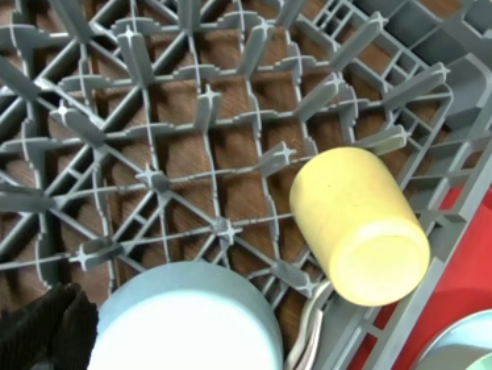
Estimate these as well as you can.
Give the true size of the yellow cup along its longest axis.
0.100 m
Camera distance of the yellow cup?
0.228 m
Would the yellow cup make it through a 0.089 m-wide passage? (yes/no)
Yes
